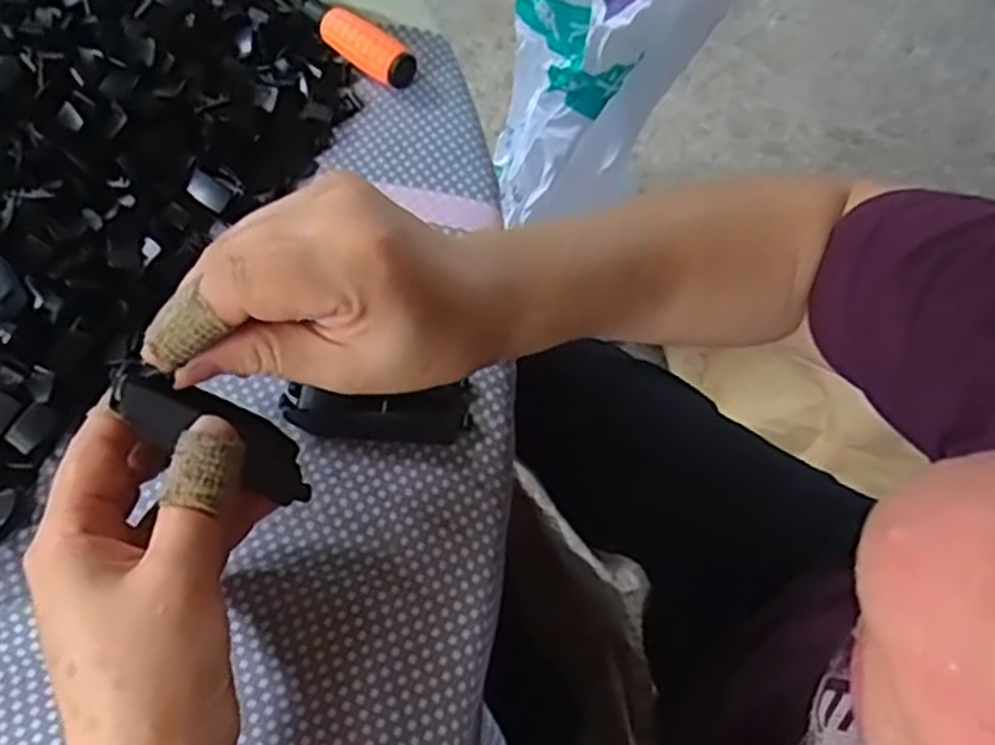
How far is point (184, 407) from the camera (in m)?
0.264
